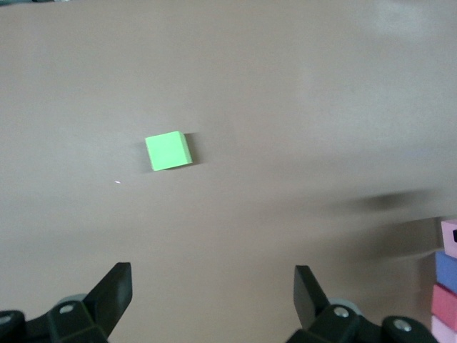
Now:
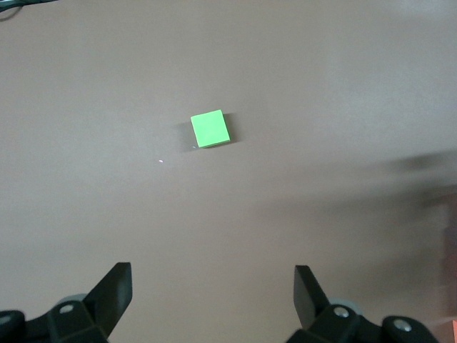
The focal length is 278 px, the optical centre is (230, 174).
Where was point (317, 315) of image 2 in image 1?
on the gripper
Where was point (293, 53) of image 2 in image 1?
[261, 70]
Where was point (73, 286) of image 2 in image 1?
hidden
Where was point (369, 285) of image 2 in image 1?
hidden
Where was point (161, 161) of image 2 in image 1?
[117, 182]
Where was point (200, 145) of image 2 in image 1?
[156, 169]
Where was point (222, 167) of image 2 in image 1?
[183, 190]
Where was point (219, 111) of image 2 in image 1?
[177, 133]
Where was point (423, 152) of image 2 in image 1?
[399, 179]
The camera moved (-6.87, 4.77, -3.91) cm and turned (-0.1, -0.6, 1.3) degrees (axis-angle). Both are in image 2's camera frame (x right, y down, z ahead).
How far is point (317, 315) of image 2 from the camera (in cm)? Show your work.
Match in image 1: it moves with the camera, so can't triangulate
Estimated depth ≈ 11.3 cm
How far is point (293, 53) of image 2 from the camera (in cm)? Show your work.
Match in image 1: (261, 70)
Lens distortion: small
With the camera's turn undone = (261, 70) rotated by (0.1, 0.6, -1.3) degrees = (262, 69)
Shift in x = 262 - 293 = -31 px
Pixels from centre = 262 - 230 = 32 px
Depth = (focal length * move right - pixels from centre * move ahead) / shift = (278 * (-6.87) - 32 * (-3.91)) / (-31) = (-1909.86 - (-125.12)) / (-31) = -1784.74 / (-31) = 57.6 cm
